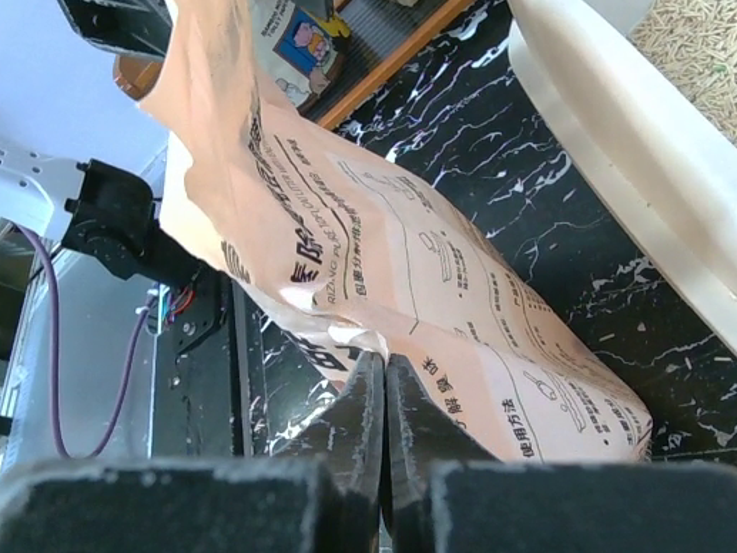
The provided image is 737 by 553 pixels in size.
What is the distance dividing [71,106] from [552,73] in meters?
0.740

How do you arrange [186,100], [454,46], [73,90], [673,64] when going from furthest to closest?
[73,90], [454,46], [673,64], [186,100]

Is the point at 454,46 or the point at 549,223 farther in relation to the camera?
the point at 454,46

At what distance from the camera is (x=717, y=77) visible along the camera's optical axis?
0.296m

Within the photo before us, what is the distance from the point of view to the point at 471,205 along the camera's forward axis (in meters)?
0.405

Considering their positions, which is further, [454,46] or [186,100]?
[454,46]

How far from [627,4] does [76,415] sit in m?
0.726

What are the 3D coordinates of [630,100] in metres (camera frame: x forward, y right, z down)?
(0.184, 0.088, -0.059)

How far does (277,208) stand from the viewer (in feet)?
0.548

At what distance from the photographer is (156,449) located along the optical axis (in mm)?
546

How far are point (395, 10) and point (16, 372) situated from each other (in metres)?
0.823

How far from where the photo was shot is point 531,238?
358 mm

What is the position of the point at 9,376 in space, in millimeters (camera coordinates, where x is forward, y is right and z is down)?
(941, -596, 167)

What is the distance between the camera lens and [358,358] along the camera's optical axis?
0.473ft

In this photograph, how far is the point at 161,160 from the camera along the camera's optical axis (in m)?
0.853

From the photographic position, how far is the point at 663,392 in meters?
0.267

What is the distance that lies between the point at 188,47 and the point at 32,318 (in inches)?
39.24

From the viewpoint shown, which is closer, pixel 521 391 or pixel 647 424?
pixel 521 391

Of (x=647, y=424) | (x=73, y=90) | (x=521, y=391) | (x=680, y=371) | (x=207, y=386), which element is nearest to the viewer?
(x=521, y=391)

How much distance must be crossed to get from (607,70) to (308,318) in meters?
0.134

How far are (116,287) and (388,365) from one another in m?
0.739

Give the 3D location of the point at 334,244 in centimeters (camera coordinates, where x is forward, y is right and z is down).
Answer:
(17.8, -1.1, -1.0)

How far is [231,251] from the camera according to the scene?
14.9 centimetres
